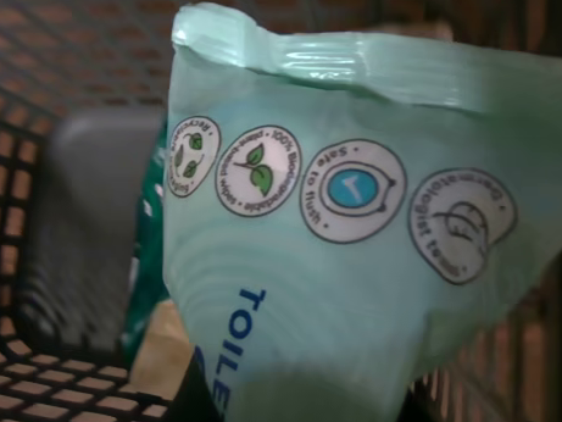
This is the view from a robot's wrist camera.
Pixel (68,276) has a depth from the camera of 14.8 inches.
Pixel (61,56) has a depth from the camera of 11.9 inches.
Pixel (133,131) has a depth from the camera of 14.9 inches.
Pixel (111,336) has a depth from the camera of 14.2 inches.
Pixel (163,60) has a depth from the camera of 11.5 inches.
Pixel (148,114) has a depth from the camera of 14.7 inches.
